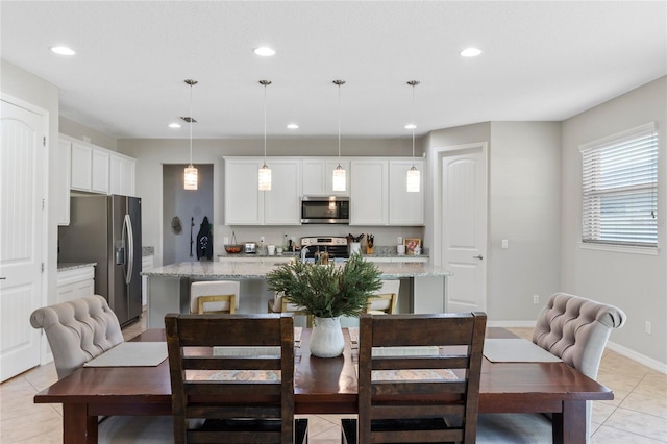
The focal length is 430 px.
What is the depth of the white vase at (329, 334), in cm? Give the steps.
Edges: (327, 317), (327, 358)
True size ≈ 16.9 cm
Size in the image = 358 - 317 = 41 px
Depth = focal length · true size / size in the image = 430 · 16.9 / 41 = 177.2 cm
